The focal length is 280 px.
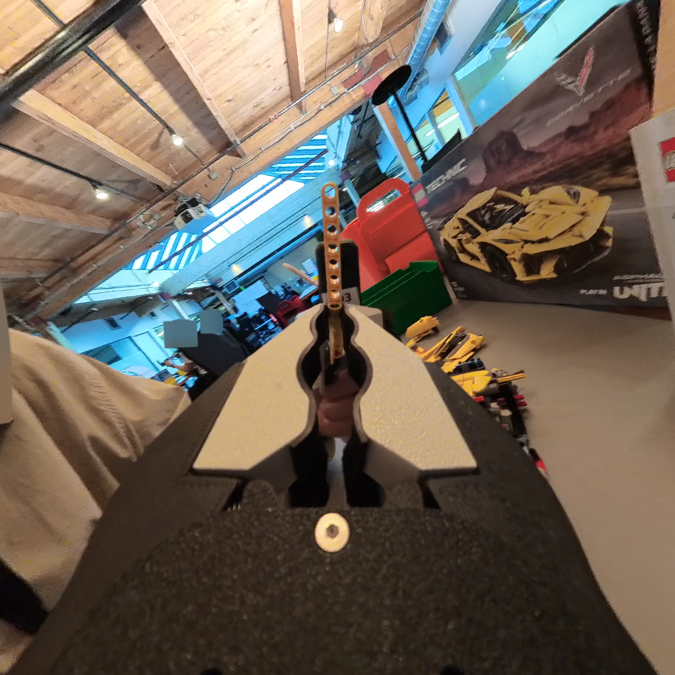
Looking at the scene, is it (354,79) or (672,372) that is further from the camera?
(354,79)

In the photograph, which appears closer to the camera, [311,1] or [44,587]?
[44,587]

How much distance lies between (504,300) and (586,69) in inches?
12.35

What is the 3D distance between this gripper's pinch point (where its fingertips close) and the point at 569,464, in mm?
221

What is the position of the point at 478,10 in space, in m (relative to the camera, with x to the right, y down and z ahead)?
(1.896, -4.390, 3.804)

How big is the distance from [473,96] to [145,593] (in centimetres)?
670.7

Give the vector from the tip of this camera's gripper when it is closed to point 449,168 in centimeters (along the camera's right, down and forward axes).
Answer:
(17.9, -25.2, 29.6)

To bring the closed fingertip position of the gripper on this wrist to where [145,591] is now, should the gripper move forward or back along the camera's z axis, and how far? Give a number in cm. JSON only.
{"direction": "back", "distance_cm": 10.9}

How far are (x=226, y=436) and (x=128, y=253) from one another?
242.25 inches

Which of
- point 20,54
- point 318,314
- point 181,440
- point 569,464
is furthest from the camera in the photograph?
point 20,54

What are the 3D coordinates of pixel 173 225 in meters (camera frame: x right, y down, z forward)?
(-2.817, -1.930, 4.865)

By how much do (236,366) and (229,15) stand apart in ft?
14.251

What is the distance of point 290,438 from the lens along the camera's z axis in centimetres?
7.0

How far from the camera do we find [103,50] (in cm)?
244.4

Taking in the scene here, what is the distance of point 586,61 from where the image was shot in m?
0.243

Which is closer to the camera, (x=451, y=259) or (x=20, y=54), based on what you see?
(x=451, y=259)

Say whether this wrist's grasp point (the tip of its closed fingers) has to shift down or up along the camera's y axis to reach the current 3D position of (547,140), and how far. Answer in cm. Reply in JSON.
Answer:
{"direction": "up", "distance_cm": 19.4}

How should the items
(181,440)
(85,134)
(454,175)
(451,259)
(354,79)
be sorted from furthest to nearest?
1. (354,79)
2. (85,134)
3. (451,259)
4. (454,175)
5. (181,440)

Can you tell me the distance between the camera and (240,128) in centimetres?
451.6

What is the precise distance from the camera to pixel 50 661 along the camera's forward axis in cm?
4.0

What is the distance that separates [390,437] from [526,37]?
601.6cm

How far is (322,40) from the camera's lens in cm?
387.1

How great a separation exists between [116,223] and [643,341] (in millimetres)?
6115

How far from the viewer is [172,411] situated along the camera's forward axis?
0.432m

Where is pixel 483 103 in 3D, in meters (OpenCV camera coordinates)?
(2.386, -3.827, 4.626)

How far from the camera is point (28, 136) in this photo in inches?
107.24

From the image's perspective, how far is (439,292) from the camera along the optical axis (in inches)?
24.67
